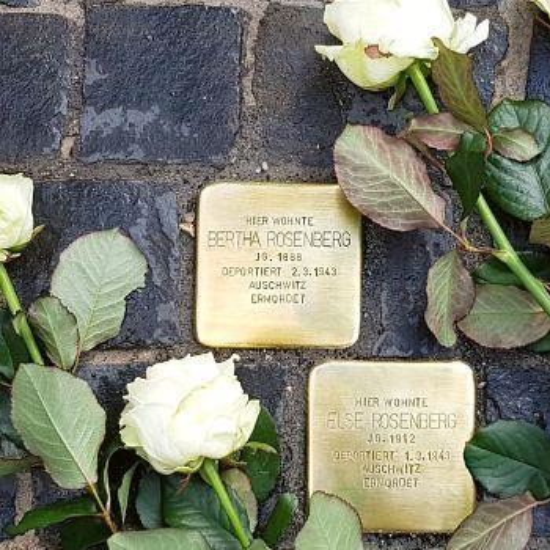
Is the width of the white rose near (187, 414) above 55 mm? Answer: yes
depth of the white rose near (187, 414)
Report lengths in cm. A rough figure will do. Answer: ~96 cm
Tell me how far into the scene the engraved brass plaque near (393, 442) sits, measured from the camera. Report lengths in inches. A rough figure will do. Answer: ~41 in
